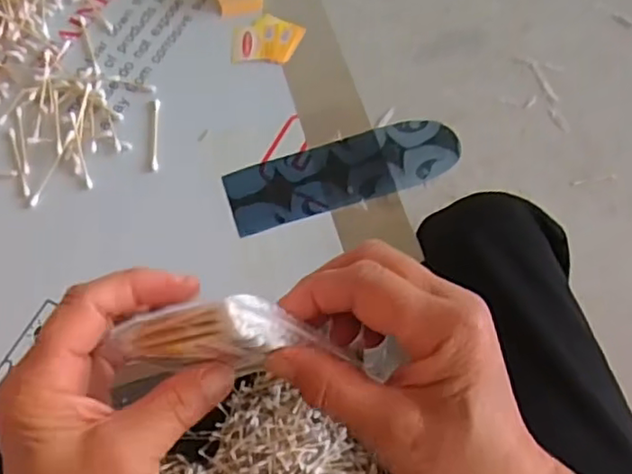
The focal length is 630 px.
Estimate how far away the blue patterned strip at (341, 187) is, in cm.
51.9
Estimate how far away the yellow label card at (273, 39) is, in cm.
57.5
